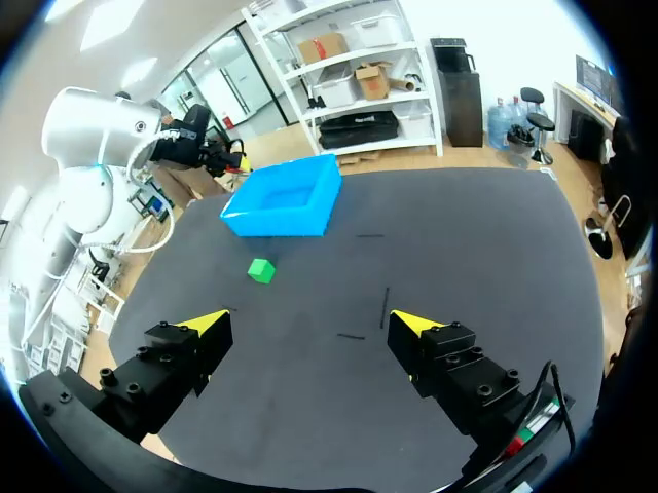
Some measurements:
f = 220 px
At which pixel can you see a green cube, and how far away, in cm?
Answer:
(262,269), 34.8 cm
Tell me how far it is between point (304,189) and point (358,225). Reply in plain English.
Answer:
My estimate is 18.9 cm.
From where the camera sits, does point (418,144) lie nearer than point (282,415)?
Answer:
no
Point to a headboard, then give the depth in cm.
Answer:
I don't see a headboard.
